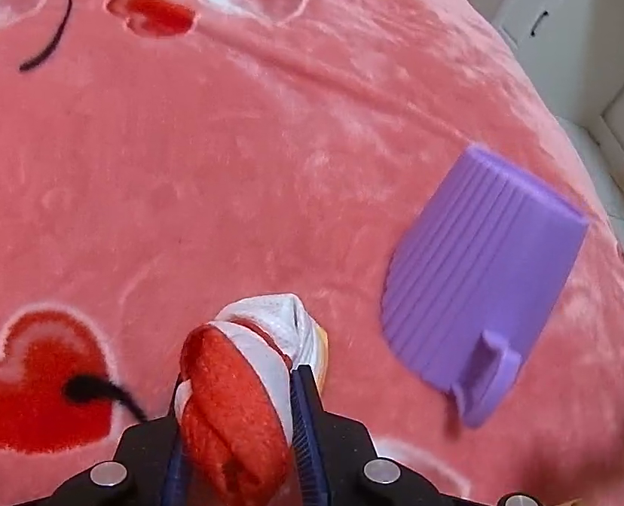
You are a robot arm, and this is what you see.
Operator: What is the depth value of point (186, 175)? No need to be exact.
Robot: 17 centimeters
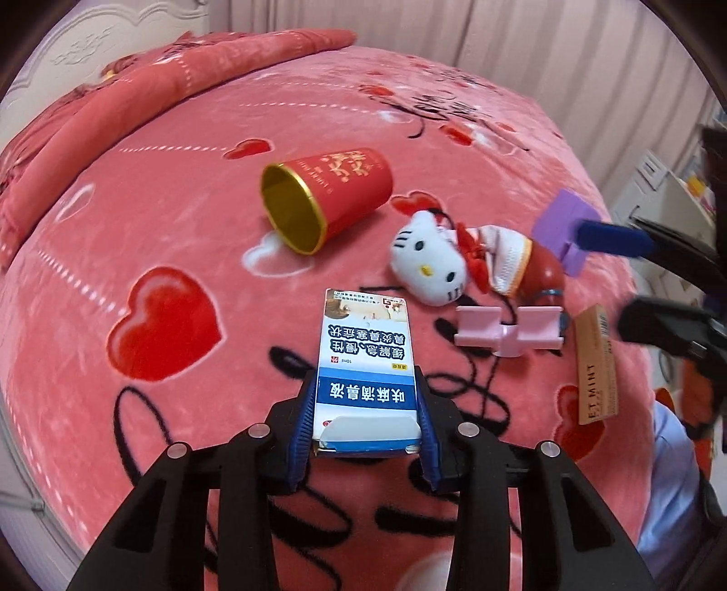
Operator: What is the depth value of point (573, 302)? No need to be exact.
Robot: 20 centimeters
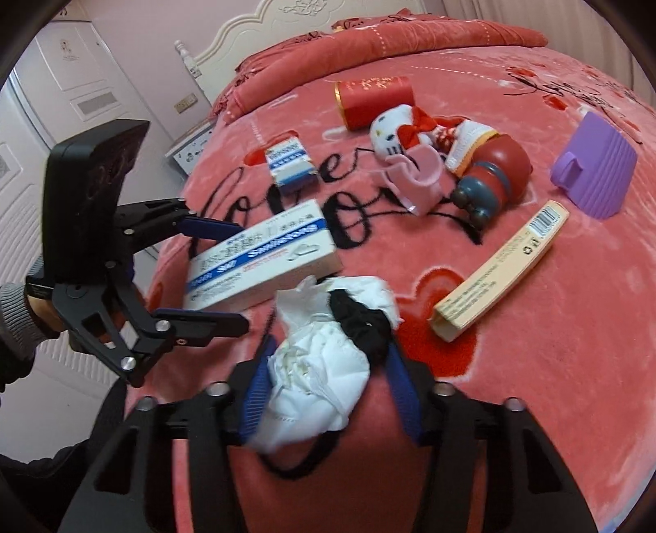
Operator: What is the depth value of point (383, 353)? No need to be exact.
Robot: 10 centimeters
